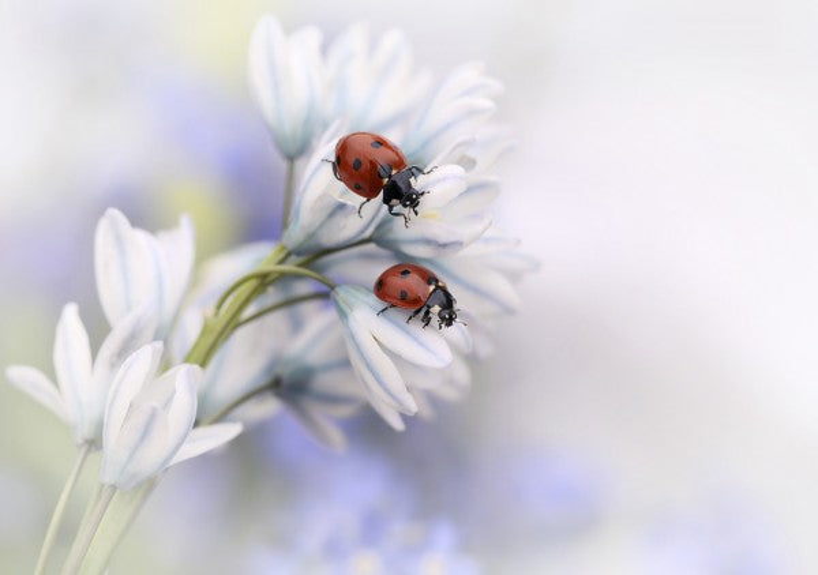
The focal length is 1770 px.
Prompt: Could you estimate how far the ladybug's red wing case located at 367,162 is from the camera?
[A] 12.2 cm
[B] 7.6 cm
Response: [A] 12.2 cm

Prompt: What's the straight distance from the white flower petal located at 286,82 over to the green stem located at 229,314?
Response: 2.0 cm.

